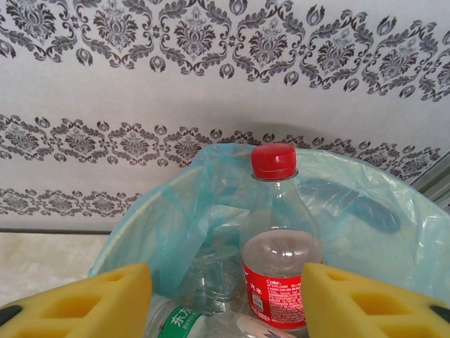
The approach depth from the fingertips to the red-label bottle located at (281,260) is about 8.0 centimetres.
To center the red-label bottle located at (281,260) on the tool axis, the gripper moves 4.0 centimetres to the right and 7.0 centimetres down.
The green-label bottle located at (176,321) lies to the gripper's left.
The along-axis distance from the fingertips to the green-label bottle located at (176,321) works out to 5.5 centimetres.
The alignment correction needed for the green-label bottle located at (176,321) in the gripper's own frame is 3.4 centimetres to the left and 10.0 centimetres down.
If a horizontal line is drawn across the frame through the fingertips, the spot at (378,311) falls below it.
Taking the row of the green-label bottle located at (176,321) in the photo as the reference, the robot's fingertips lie above it.
